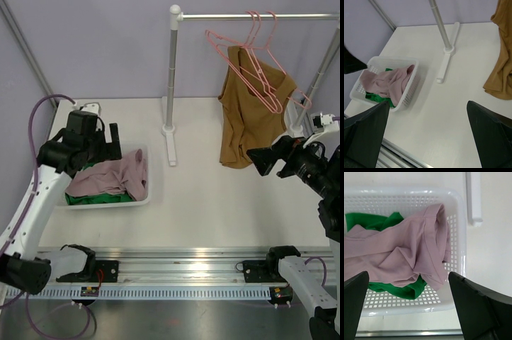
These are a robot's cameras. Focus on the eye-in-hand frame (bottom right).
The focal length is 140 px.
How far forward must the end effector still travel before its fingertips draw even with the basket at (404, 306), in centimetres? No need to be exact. Approximately 3 centimetres.
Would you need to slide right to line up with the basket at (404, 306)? No.
